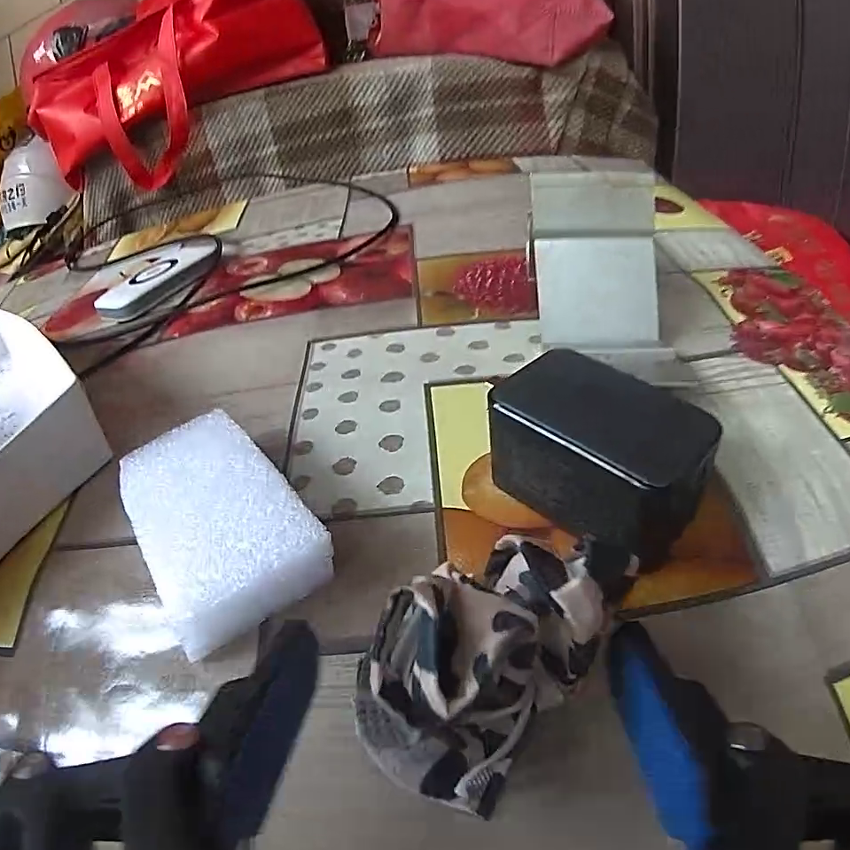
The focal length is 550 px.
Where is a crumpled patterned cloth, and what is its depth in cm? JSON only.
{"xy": [487, 665], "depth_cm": 9.0}
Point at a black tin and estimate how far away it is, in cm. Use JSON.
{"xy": [602, 442], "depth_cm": 14.2}
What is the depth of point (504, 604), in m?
0.095
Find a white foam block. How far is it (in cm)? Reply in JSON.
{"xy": [220, 508], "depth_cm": 15.6}
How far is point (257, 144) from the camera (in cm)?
51.8
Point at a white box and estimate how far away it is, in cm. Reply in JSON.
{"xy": [51, 427], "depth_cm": 17.3}
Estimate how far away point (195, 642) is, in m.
0.136
